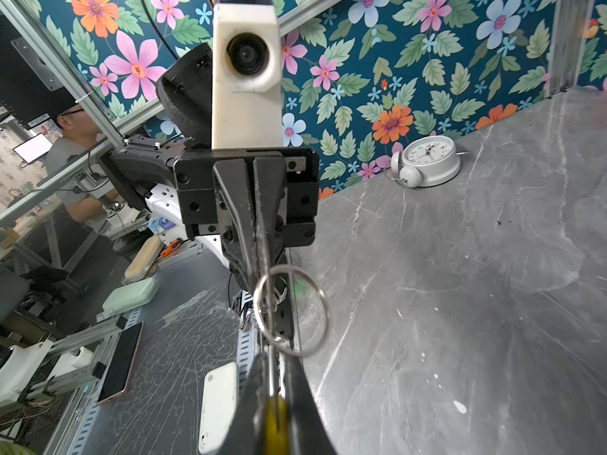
Operator: you're the gripper. is the sleeve located at <275, 423> less than 1 cm from your fingertips? Write 1 for yes and 0 for no.
Robot: 0
